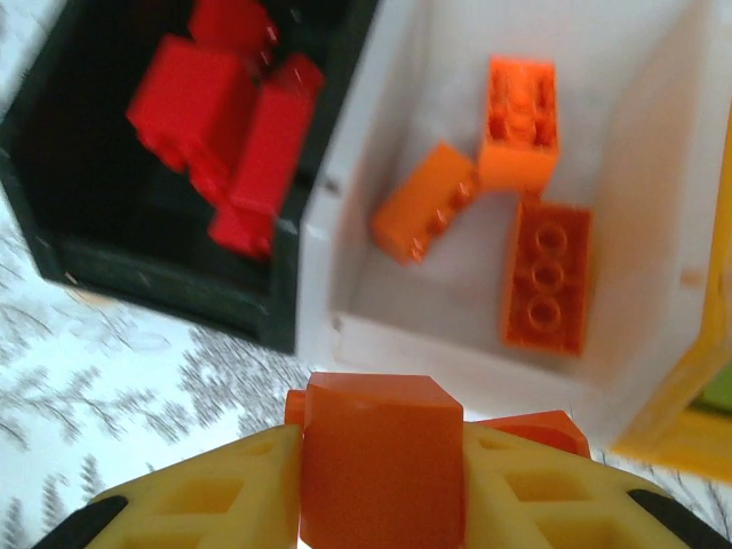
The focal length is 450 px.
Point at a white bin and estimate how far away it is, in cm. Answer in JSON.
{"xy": [644, 65], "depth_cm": 19.6}
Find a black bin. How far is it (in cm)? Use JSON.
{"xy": [116, 225], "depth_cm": 21.5}
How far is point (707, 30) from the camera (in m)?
0.15
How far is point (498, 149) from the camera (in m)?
0.18
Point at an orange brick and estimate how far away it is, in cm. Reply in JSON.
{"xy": [440, 188], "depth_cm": 18.7}
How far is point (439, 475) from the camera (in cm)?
7.8
